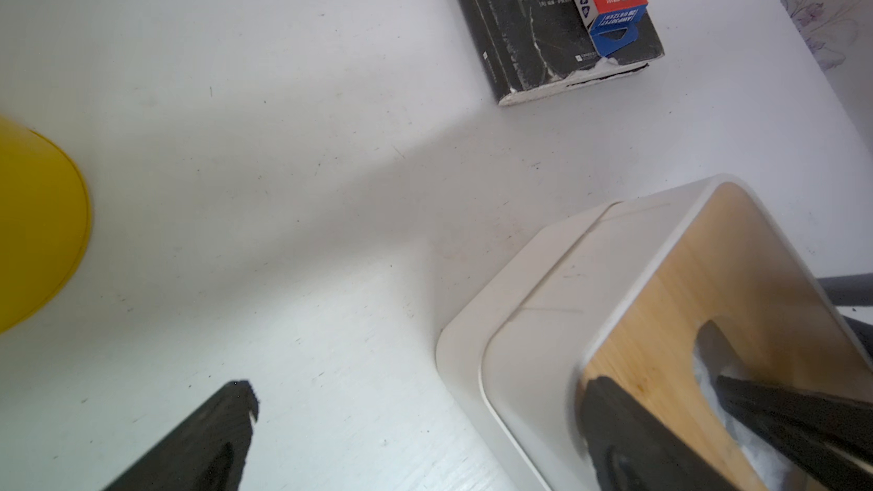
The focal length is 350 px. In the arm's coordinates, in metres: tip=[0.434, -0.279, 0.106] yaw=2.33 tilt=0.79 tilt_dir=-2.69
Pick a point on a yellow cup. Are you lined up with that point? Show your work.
Yellow cup: pixel (7, 195)
Spot straight below the gripper: (368, 350)
Offset right in the picture ≈ -0.128 m
Offset up in the picture ≈ 0.055 m
Picture right, in the arm's axes = (cos(yaw), sin(yaw)) = (cos(2.33), sin(2.33)) = (-0.688, 0.725)
Picture up, in the arm's axes = (-sin(yaw), cos(yaw)) = (-0.725, -0.688)
Move = offset right × picture right + offset up × picture up = -0.128 × (-0.688, 0.725) + 0.055 × (-0.725, -0.688) = (0.048, -0.131) m
New position = tip + move = (0.434, -0.279) + (0.048, -0.131) = (0.482, -0.410) m
Distance to move = √(0.048² + (-0.131)²) = 0.140 m
Lined up (within 0.02 m)? 0.140 ≥ 0.02, so no
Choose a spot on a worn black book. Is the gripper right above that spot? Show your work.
Worn black book: pixel (532, 38)
Spot straight below the gripper: (368, 350)
Offset right in the picture ≈ 0.103 m
Offset up in the picture ≈ 0.185 m
Picture right, in the arm's axes = (cos(yaw), sin(yaw)) = (cos(2.33), sin(2.33)) = (-0.688, 0.725)
Picture up, in the arm's axes = (-sin(yaw), cos(yaw)) = (-0.725, -0.688)
Move = offset right × picture right + offset up × picture up = 0.103 × (-0.688, 0.725) + 0.185 × (-0.725, -0.688) = (-0.205, -0.053) m
New position = tip + move = (0.434, -0.279) + (-0.205, -0.053) = (0.229, -0.332) m
Distance to move = √((-0.205)² + (-0.053)²) = 0.212 m
Lined up (within 0.02 m)? 0.212 ≥ 0.02, so no
